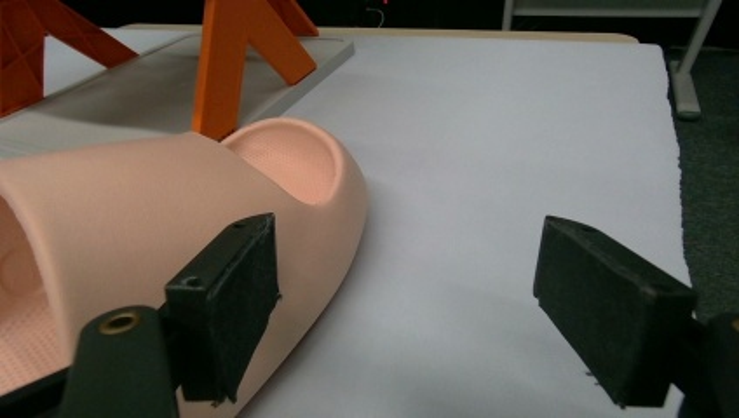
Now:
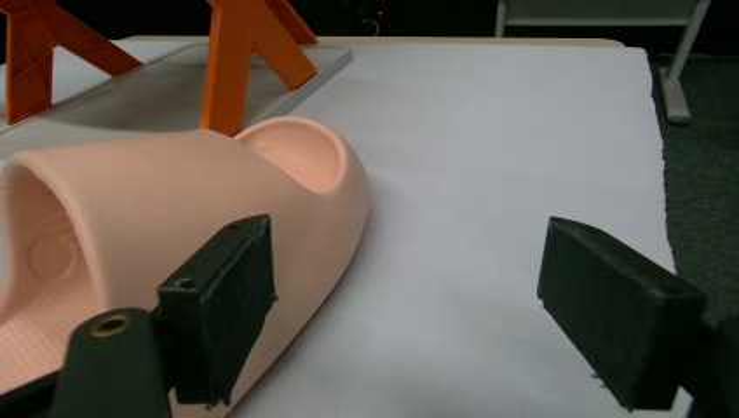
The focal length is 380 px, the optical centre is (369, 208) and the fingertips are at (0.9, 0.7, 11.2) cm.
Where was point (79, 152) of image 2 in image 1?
[49, 165]
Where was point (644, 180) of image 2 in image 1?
[655, 179]
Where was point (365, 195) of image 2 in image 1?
[362, 200]
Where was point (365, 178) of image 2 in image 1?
[362, 183]
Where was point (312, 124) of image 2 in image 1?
[307, 126]
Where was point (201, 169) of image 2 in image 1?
[183, 183]
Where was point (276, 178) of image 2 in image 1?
[265, 189]
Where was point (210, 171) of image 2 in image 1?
[192, 185]
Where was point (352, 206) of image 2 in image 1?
[349, 213]
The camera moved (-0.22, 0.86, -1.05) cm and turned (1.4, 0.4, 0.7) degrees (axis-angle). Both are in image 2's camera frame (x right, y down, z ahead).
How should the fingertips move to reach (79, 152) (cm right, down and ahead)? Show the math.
Match in image 1: (49, 165)
Lens distortion: small
Corrected for the turn = (49, 165) rotated by (-1.4, -0.4, -0.7) degrees = (45, 178)
Shift in x = 45 - 79 = -34 px
Pixels from centre = 45 - 369 = -324 px
Depth = (focal length · move right - pixels from centre · move ahead) / shift = (380 · (-0.22) - (-324) · (-1.05)) / (-34) = (-83.6 - 340.2) / (-34) = -423.8 / (-34) = 12.5 cm
Right of the camera = (x - centre x) · depth / focal length = (79 - 369) · 12.5 / 380 = -9.5 cm
Down from the camera = (y - centre y) · depth / focal length = (152 - 208) · 12.5 / 380 = -1.8 cm
From the fingertips = (right, down, depth) - fingertips = (-9.5, -1.8, 12.5) - (0.9, 0.7, 11.2) = (-10.4, -2.5, 1.3) cm
If I closed now, would that point be between the fingertips? no
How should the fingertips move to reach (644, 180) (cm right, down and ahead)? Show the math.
Match in image 1: (655, 179)
Lens distortion: small
Corrected for the turn = (655, 179) rotated by (-1.4, -0.4, -0.7) degrees = (650, 185)
Shift in x = 650 - 644 = 6 px, too small to triangulate
Depth ≈ 20.0 cm
Right of the camera = (x - centre x) · depth / focal length = (644 - 369) · 20.0 / 380 = 14.5 cm
Down from the camera = (y - centre y) · depth / focal length = (180 - 208) · 20.0 / 380 = -1.5 cm
From the fingertips = (right, down, depth) - fingertips = (14.5, -1.5, 20.0) - (0.9, 0.7, 11.2) = (13.6, -2.2, 8.8) cm
If I closed now, would that point be between the fingertips? no
